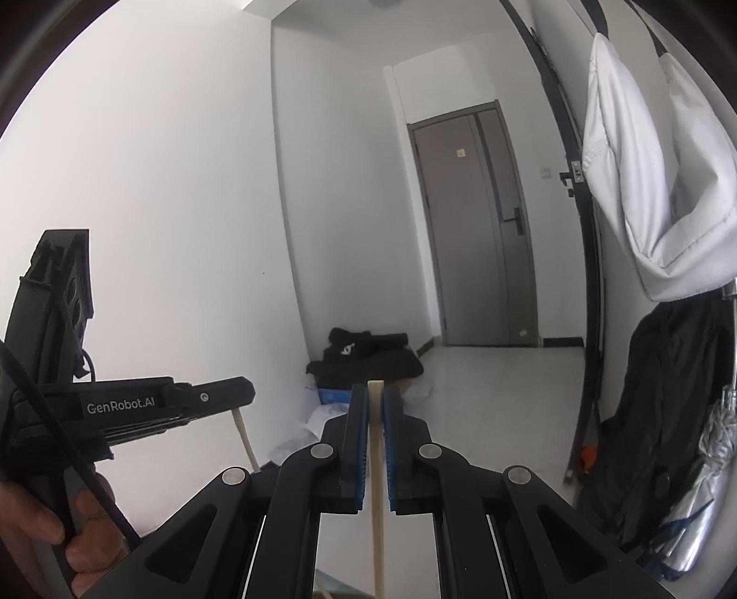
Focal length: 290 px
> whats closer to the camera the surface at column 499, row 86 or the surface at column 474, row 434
The surface at column 474, row 434 sits closer.
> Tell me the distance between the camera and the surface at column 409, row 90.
Somewhere near 2.10 m.
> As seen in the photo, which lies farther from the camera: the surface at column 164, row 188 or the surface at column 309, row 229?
The farther one is the surface at column 309, row 229.
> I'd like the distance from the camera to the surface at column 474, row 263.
2.17 m or so.
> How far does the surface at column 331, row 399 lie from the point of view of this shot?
I'd say 1.25 m.
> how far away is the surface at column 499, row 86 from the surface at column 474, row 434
About 2.44 m, straight-line.
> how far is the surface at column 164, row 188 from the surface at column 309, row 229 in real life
Roughly 0.74 m.
